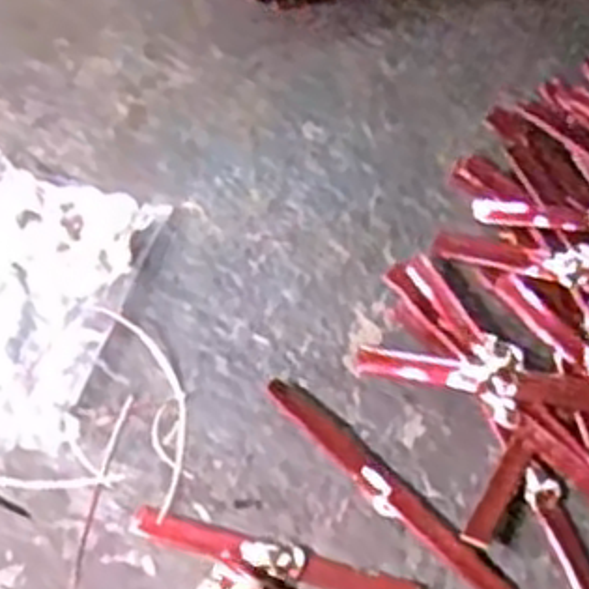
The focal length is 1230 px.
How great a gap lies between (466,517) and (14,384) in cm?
22.8

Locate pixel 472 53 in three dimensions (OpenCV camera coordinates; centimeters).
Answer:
(9.6, -13.0, 67.2)

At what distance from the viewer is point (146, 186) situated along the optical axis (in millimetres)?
653

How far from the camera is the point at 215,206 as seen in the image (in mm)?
646

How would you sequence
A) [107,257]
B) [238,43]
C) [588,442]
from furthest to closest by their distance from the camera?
[238,43] → [107,257] → [588,442]

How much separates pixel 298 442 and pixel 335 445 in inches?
0.72

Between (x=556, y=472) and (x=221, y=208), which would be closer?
(x=556, y=472)

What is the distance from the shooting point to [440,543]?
0.572 m

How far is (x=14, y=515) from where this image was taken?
0.589m

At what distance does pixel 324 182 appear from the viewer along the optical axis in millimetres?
652

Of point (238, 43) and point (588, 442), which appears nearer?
point (588, 442)

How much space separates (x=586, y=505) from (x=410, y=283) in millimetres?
139

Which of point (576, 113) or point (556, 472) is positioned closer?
point (556, 472)

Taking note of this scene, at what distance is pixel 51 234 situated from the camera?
637 mm

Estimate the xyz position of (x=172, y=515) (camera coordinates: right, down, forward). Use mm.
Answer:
(-57, 104, 579)

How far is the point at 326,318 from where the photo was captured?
61.9cm

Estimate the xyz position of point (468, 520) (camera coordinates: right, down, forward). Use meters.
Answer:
(0.082, 0.107, 0.573)

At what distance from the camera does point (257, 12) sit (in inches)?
27.53

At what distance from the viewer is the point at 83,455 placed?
59.3cm

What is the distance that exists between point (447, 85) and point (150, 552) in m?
0.293

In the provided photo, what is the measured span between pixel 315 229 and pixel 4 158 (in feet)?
0.544

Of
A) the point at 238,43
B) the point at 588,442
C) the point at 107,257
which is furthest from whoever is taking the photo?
the point at 238,43

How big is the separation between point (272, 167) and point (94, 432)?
170 mm
